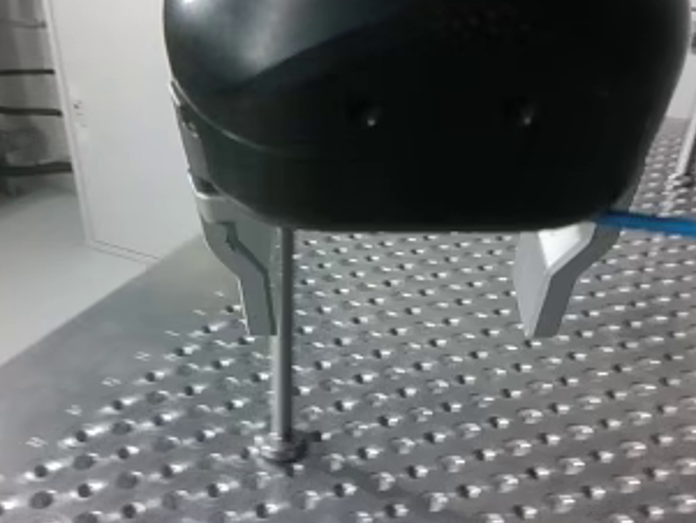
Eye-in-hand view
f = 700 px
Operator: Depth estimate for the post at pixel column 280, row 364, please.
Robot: About 246mm
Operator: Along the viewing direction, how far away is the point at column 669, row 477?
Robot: About 263mm
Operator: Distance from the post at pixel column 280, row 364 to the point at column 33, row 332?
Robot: About 1403mm
